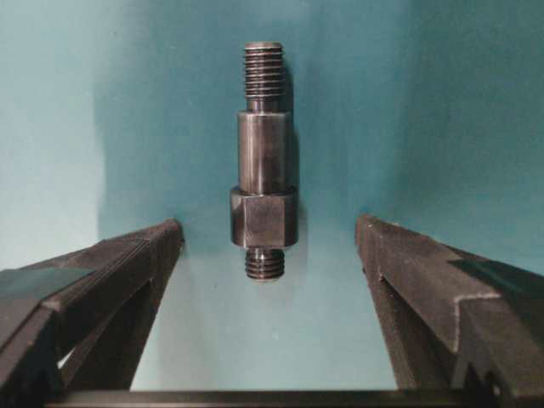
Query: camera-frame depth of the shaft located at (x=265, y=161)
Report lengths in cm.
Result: 15.0
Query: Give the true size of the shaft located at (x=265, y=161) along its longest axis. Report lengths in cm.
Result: 6.6
